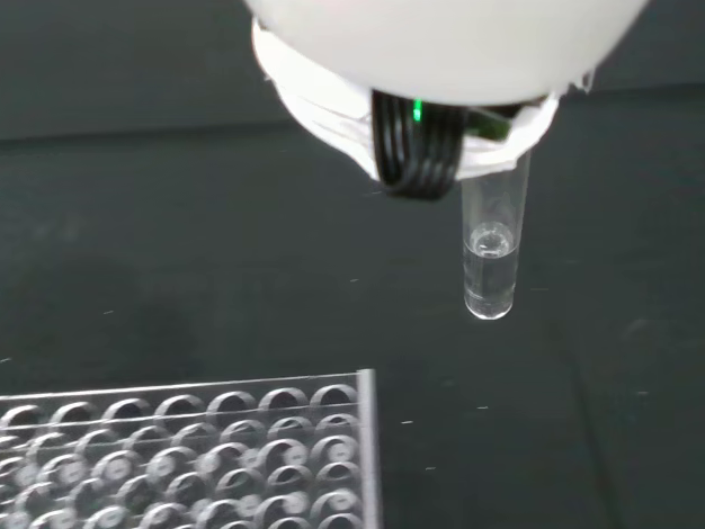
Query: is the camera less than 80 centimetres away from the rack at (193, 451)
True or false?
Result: true
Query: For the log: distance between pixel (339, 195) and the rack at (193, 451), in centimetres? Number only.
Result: 19.9
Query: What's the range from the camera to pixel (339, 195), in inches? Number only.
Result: 18.9
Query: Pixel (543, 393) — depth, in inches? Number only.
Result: 15.5
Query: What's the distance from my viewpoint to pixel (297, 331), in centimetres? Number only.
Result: 41.9
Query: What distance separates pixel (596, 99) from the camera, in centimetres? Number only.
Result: 52.9
